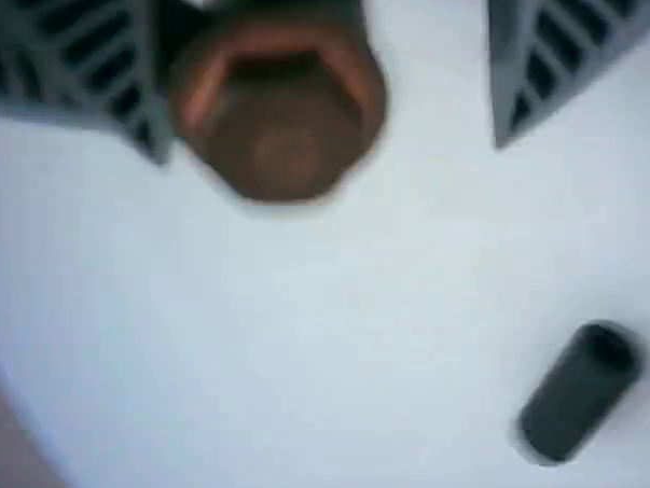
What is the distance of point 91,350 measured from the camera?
18.2 centimetres

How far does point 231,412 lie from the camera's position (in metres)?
0.186

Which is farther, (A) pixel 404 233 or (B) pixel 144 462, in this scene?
(A) pixel 404 233

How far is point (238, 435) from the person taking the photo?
0.182 metres

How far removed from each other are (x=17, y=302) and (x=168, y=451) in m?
0.080

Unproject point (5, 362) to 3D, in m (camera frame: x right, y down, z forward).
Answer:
(-0.112, 0.042, 0.171)

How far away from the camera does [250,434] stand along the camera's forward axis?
0.602 feet

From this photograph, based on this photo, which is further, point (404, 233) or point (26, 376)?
point (404, 233)

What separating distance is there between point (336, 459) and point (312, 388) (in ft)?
0.093

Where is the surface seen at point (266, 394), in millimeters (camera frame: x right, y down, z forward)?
(-23, 60, 194)

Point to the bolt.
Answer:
(277, 117)

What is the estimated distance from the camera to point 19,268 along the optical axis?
0.190 m

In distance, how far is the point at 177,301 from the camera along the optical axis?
0.669ft

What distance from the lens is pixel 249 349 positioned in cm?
20.2

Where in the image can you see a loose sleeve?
[579, 392]

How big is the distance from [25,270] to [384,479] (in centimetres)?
16.1

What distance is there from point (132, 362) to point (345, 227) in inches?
4.66

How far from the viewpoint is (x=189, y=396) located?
0.605 feet
